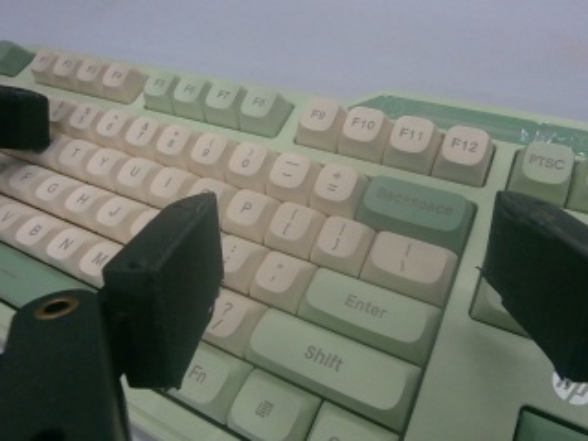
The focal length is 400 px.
Is it the surface at (105, 245) or the surface at (427, 302) that's closer to the camera?
The surface at (427, 302)
Which object lies further away from the lens, the surface at (585, 87) or the surface at (245, 412)?
The surface at (585, 87)
closer to camera: the surface at (140, 412) or the surface at (22, 92)?
The surface at (140, 412)
Distance of the surface at (195, 327) from camera < 130 mm? Answer yes or no.
Yes
I want to know how far the surface at (140, 412) is from the surface at (427, 302).
93 mm
Determine the distance from the surface at (245, 412) to the surface at (585, 87).
209 mm
How long would a straight line from the surface at (22, 92) to the surface at (105, 245) be?
81 mm
